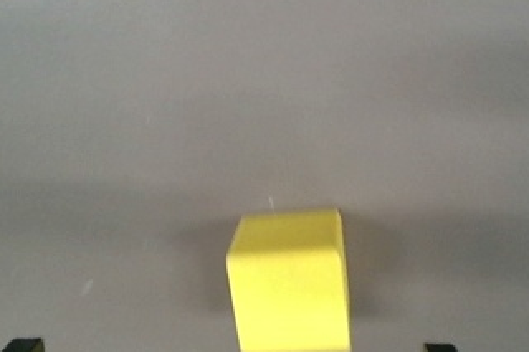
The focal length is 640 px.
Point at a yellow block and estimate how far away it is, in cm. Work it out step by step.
Position in the image: (286, 271)
Edge pixels: (232, 291), (346, 281)
Size in the image = sqrt((346 - 232)**2 + (291 - 281)**2) = 114 px
Physical size ~ 5.0 cm
Distance = focal length * physical size / size in the image = 640 * 5.0 / 114 = 28.1 cm
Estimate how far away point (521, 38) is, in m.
0.293
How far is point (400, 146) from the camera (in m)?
0.310
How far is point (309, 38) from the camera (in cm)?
30.0
